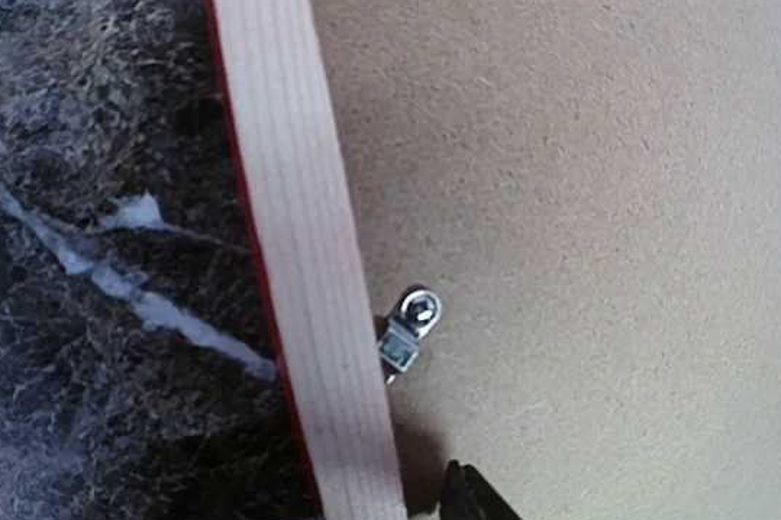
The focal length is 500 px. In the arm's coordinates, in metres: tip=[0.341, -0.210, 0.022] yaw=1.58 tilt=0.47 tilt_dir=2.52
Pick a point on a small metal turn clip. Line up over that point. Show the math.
Small metal turn clip: pixel (407, 326)
Going straight down, the gripper lands at: (337, 492)
Error right in the picture ~ 0.016 m
Error up in the picture ~ 0.035 m
Picture right, in the arm's axes = (cos(yaw), sin(yaw)) = (cos(1.58), sin(1.58)) = (-0.009, 1.000)
Picture up, in the arm's axes = (-sin(yaw), cos(yaw)) = (-1.000, -0.009)
Move = error right * picture right + error up * picture up = 0.016 * (-0.009, 1.000) + 0.035 * (-1.000, -0.009) = (-0.035, 0.016) m
New position = tip + move = (0.341, -0.210) + (-0.035, 0.016) = (0.306, -0.194) m
Distance to move = sqrt((-0.035)**2 + 0.016**2) = 0.038 m
Lined up already (within 0.02 m)? 0.038 >= 0.02, so no
